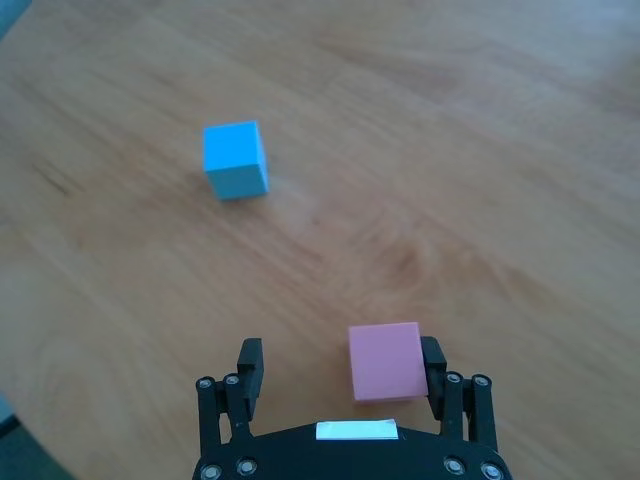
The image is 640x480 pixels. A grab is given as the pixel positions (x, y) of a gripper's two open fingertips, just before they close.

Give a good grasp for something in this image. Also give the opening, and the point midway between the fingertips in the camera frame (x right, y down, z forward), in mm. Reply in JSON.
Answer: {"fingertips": [[196, 175], [283, 165]], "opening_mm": 52, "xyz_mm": [-45, -44, 232]}

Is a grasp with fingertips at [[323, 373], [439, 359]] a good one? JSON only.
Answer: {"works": true}

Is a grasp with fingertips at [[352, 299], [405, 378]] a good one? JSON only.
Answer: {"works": false, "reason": "finger_hits_object"}

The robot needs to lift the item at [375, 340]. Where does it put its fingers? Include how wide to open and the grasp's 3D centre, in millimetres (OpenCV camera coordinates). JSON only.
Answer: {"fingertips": [[324, 367], [436, 365]], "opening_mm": 52, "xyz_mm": [30, 57, 182]}

